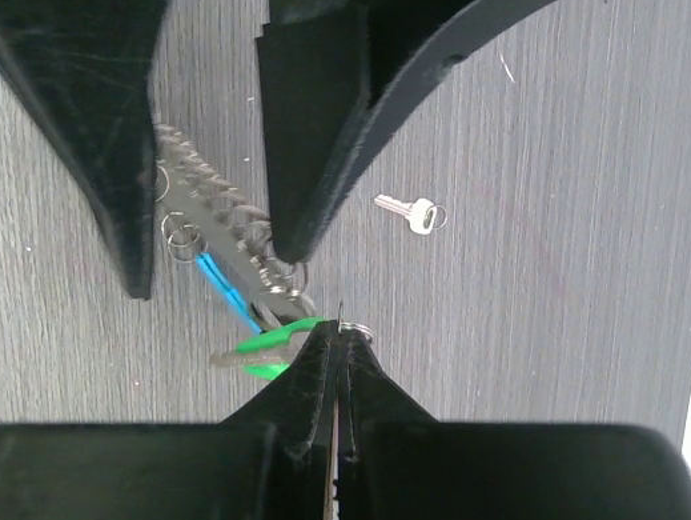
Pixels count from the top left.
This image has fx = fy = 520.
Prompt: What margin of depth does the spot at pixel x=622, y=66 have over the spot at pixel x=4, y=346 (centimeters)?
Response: approx. 18.4 centimetres

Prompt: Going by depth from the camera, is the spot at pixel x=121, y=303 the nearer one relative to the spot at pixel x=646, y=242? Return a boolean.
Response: true

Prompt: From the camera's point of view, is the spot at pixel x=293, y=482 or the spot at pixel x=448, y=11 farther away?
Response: the spot at pixel x=448, y=11

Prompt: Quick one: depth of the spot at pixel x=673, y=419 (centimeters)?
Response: approx. 57.6 centimetres

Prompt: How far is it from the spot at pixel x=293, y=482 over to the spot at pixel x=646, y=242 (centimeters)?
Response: approx. 54.4 centimetres

